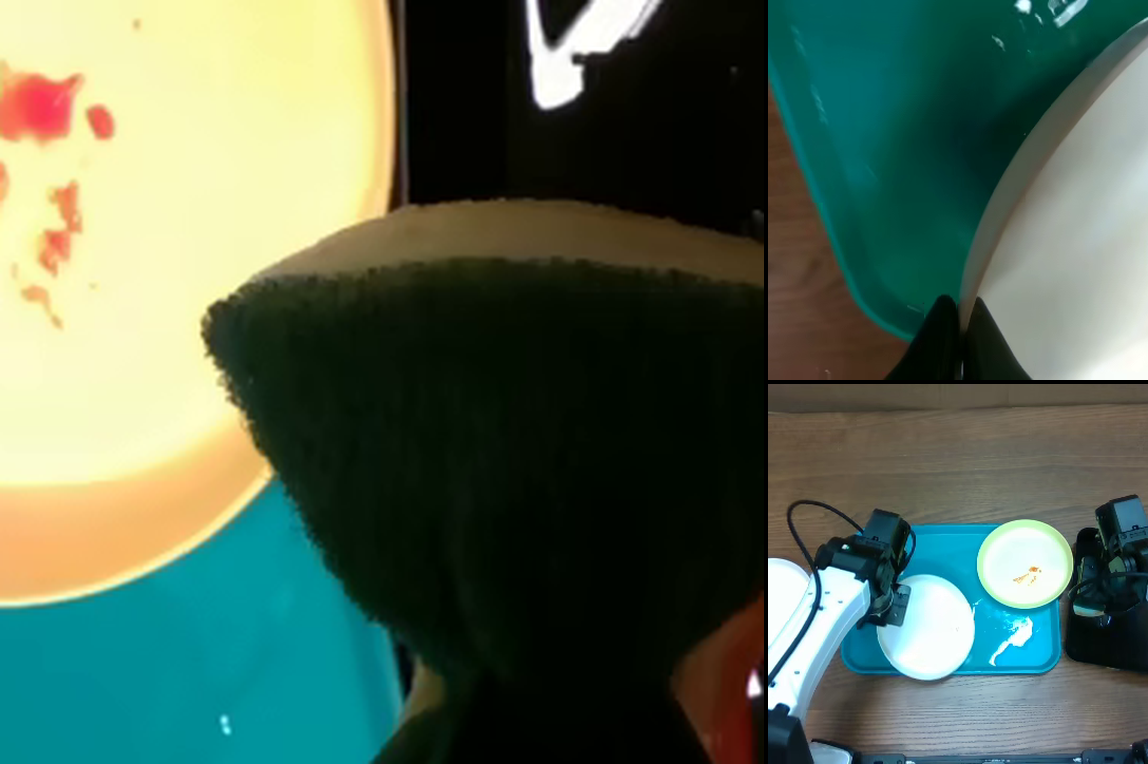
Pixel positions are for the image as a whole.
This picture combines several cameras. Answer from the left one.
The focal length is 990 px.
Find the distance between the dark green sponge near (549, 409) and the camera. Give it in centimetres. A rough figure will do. 8 centimetres
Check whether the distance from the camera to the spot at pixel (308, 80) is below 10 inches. Yes
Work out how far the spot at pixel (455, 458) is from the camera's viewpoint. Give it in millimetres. 82 millimetres
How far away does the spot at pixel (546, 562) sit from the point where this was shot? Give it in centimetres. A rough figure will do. 8 centimetres
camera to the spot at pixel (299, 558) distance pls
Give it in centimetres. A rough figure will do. 21 centimetres
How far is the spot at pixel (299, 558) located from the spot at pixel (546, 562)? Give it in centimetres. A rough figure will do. 14 centimetres
